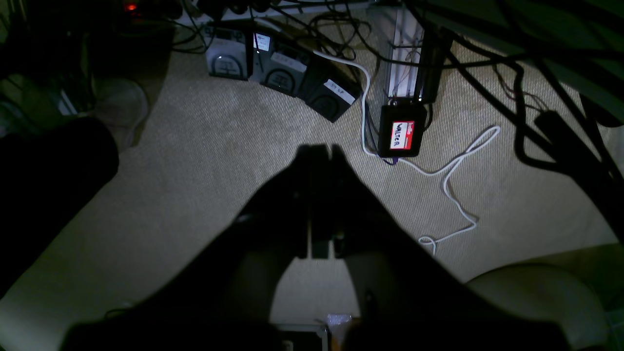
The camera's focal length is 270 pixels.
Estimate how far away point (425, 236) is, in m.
1.04
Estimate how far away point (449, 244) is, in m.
1.08
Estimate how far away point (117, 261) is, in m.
1.11
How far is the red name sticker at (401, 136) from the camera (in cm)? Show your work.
True size ≈ 7.8 cm
Edge pixels: (400, 149), (404, 121)
Size in the image = √((404 - 400)² + (149 - 121)²) = 28 px
Depth = focal length · true size / size in the image = 270 · 7.8 / 28 = 75.2 cm
